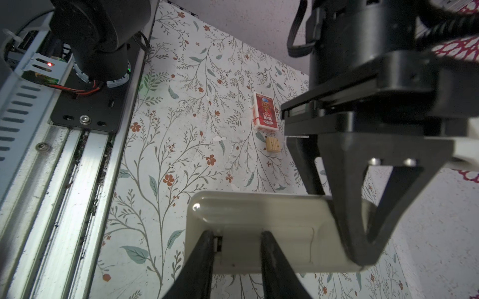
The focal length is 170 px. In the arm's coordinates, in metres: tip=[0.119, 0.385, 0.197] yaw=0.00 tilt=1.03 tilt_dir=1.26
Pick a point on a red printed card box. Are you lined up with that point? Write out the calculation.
Red printed card box: at (265, 111)
Where the gripper would land if lowered vertically: (235, 240)
Offset right in the picture ≈ 0.157 m
Offset up in the picture ≈ 0.251 m
Picture right, in the arm's axes = (cos(yaw), sin(yaw)) = (cos(0.00), sin(0.00)) = (1.000, 0.000)
Picture up, in the arm's axes = (-sin(yaw), cos(yaw)) = (0.000, 1.000)
Move = offset right × picture right + offset up × picture up = 0.157 × (1.000, 0.000) + 0.251 × (0.000, 1.000) = (0.157, 0.251) m
Target = tip + move = (0.119, 0.385) + (0.157, 0.251) = (0.276, 0.636) m
Distance to move = √(0.157² + 0.251²) = 0.296 m
Lined up (within 0.02 m)? 0.296 ≥ 0.02, so no
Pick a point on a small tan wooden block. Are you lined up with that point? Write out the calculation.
Small tan wooden block: at (273, 145)
Where the gripper would land if lowered vertically: (235, 240)
Offset right in the picture ≈ 0.181 m
Offset up in the picture ≈ 0.179 m
Picture right, in the arm's axes = (cos(yaw), sin(yaw)) = (cos(0.00), sin(0.00)) = (1.000, 0.000)
Picture up, in the arm's axes = (-sin(yaw), cos(yaw)) = (0.000, 1.000)
Move = offset right × picture right + offset up × picture up = 0.181 × (1.000, 0.000) + 0.179 × (0.000, 1.000) = (0.181, 0.179) m
Target = tip + move = (0.119, 0.385) + (0.181, 0.179) = (0.300, 0.564) m
Distance to move = √(0.181² + 0.179²) = 0.255 m
Lined up (within 0.02 m)? 0.255 ≥ 0.02, so no
